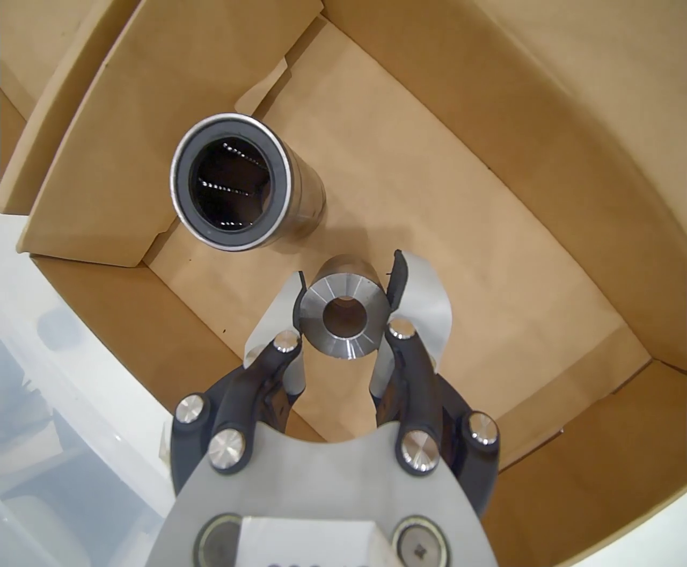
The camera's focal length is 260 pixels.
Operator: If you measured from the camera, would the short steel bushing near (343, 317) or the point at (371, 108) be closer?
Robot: the short steel bushing near (343, 317)
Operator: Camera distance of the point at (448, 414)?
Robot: 7.4 centimetres.
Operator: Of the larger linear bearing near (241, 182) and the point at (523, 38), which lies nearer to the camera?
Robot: Closer: the point at (523, 38)
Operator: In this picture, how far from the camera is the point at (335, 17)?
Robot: That's 12.9 centimetres.
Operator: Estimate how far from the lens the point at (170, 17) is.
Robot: 9.8 centimetres from the camera.
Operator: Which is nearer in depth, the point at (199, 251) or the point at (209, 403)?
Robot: the point at (209, 403)
